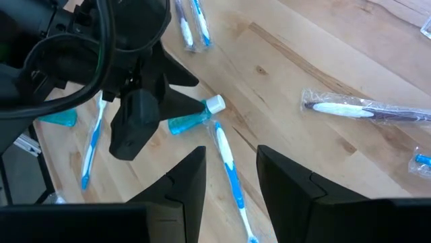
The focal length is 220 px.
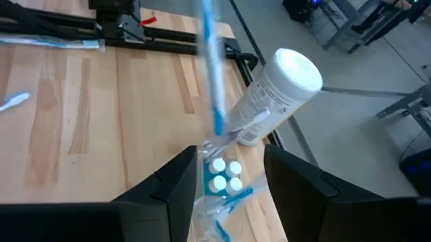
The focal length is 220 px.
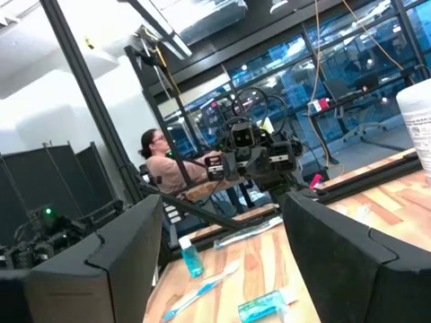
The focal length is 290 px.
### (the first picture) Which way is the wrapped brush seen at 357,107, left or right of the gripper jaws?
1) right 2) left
1

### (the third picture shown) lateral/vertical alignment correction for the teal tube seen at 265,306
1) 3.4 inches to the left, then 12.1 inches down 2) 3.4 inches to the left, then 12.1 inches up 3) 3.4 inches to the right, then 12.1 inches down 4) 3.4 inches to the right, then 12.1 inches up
3

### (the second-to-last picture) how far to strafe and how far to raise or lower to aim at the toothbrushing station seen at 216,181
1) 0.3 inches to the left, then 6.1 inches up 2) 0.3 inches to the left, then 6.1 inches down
2

